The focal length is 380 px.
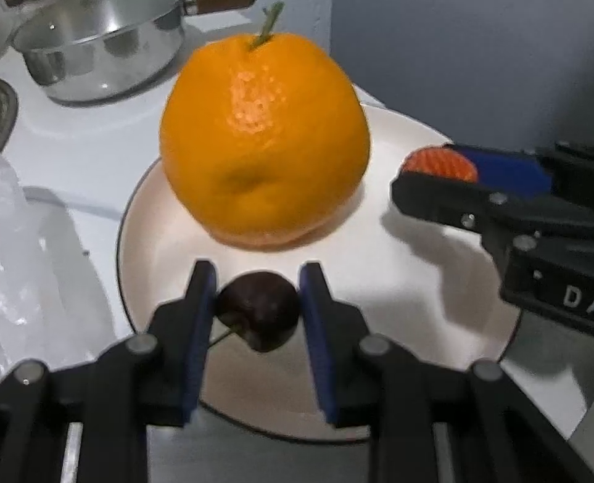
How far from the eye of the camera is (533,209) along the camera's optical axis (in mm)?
102

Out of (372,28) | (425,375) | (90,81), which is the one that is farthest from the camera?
(372,28)

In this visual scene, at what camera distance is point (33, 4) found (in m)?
0.29

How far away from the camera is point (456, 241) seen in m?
0.18

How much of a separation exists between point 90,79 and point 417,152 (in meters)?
0.24

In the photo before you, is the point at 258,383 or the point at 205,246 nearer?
the point at 258,383

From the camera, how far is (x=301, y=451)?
0.448 feet

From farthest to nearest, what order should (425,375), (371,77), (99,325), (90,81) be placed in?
(371,77)
(90,81)
(99,325)
(425,375)

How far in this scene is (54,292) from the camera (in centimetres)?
12.4

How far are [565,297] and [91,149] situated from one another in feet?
0.91

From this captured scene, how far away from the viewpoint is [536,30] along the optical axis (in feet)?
0.85

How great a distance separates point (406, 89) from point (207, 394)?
0.44 m

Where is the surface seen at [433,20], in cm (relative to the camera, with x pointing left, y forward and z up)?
(-16.0, 35.0, 23.7)

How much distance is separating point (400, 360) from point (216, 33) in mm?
381

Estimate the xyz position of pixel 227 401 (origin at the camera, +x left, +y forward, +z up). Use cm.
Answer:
(2.2, 12.1, -5.6)

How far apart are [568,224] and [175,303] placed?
11.4 centimetres

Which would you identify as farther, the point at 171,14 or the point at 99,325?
the point at 171,14

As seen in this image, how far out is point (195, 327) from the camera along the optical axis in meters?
0.09

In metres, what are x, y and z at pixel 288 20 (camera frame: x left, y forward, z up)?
(0.009, 0.658, 0.434)

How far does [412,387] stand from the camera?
70 mm

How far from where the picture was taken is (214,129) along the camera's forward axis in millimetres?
125

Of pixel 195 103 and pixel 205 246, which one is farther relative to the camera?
pixel 205 246
